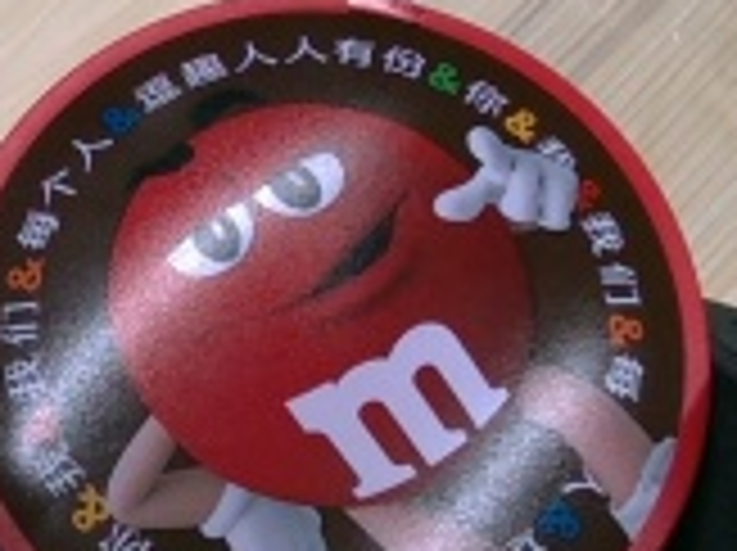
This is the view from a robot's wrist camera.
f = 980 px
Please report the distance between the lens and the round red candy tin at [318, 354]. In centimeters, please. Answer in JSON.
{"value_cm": 8.8}

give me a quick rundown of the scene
A round, red-rimmed M&M's container fills most of the view, with the red M&M character on a dark brown background and a ring of Chinese characters and colorful ampersands around it. It sits on a light wood-grain surface, and something dark is partly visible at the right edge. The image is fairly blurry and there is some glare on the container.

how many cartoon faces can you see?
There is one cartoon face.

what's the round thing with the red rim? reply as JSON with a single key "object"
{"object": "M&M's candy tin"}

